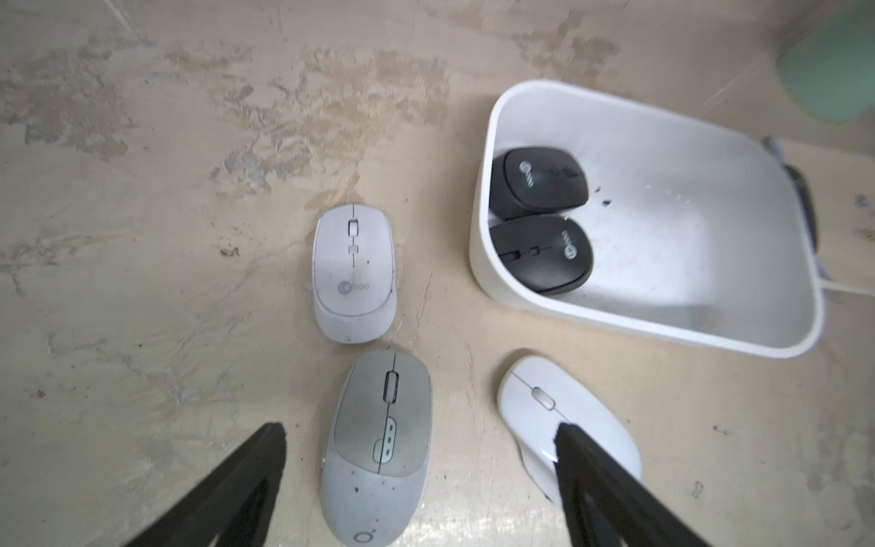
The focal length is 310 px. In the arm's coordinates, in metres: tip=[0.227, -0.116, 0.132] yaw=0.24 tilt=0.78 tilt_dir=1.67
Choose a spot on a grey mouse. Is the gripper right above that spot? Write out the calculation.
Grey mouse: at (378, 447)
Going straight down, the gripper lands at: (403, 404)
Gap right in the image ≈ -0.014 m
Gap up in the image ≈ -0.019 m
Image right, in the arm's axes = (cos(yaw), sin(yaw)) = (cos(0.24), sin(0.24)) = (0.971, 0.238)
Image up, in the arm's axes = (-sin(yaw), cos(yaw)) = (-0.238, 0.971)
Move = gap right * image right + gap up * image up = -0.014 * (0.971, 0.238) + (-0.019) * (-0.238, 0.971) = (-0.009, -0.022) m
Target = tip + move = (0.227, -0.116) + (-0.009, -0.022) = (0.218, -0.138) m
Distance to move = sqrt((-0.009)^2 + (-0.022)^2) = 0.024 m
Lined up (within 0.02 m)? 0.024 >= 0.02, so no
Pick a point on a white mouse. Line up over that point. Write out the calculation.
White mouse: at (353, 253)
Going straight down, the gripper lands at: (403, 404)
Gap right in the image ≈ -0.035 m
Gap up in the image ≈ 0.089 m
Image right, in the arm's axes = (cos(yaw), sin(yaw)) = (cos(0.24), sin(0.24)) = (0.971, 0.238)
Image up, in the arm's axes = (-sin(yaw), cos(yaw)) = (-0.238, 0.971)
Move = gap right * image right + gap up * image up = -0.035 * (0.971, 0.238) + 0.089 * (-0.238, 0.971) = (-0.055, 0.078) m
Target = tip + move = (0.227, -0.116) + (-0.055, 0.078) = (0.172, -0.038) m
Distance to move = sqrt((-0.055)^2 + 0.078^2) = 0.095 m
Already lined up (within 0.02 m)? 0.095 >= 0.02, so no
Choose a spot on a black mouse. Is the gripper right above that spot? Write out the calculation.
Black mouse: at (539, 179)
Going straight down, the gripper lands at: (403, 404)
Gap right in the image ≈ 0.101 m
Gap up in the image ≈ 0.148 m
Image right, in the arm's axes = (cos(yaw), sin(yaw)) = (cos(0.24), sin(0.24)) = (0.971, 0.238)
Image up, in the arm's axes = (-sin(yaw), cos(yaw)) = (-0.238, 0.971)
Move = gap right * image right + gap up * image up = 0.101 * (0.971, 0.238) + 0.148 * (-0.238, 0.971) = (0.063, 0.168) m
Target = tip + move = (0.227, -0.116) + (0.063, 0.168) = (0.290, 0.052) m
Distance to move = sqrt(0.063^2 + 0.168^2) = 0.179 m
Lined up (within 0.02 m)? 0.179 >= 0.02, so no
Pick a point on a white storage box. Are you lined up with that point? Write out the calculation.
White storage box: at (691, 219)
Going straight down, the gripper lands at: (403, 404)
Gap right in the image ≈ 0.265 m
Gap up in the image ≈ 0.141 m
Image right, in the arm's axes = (cos(yaw), sin(yaw)) = (cos(0.24), sin(0.24)) = (0.971, 0.238)
Image up, in the arm's axes = (-sin(yaw), cos(yaw)) = (-0.238, 0.971)
Move = gap right * image right + gap up * image up = 0.265 * (0.971, 0.238) + 0.141 * (-0.238, 0.971) = (0.224, 0.200) m
Target = tip + move = (0.227, -0.116) + (0.224, 0.200) = (0.451, 0.084) m
Distance to move = sqrt(0.224^2 + 0.200^2) = 0.300 m
Lined up (within 0.02 m)? 0.300 >= 0.02, so no
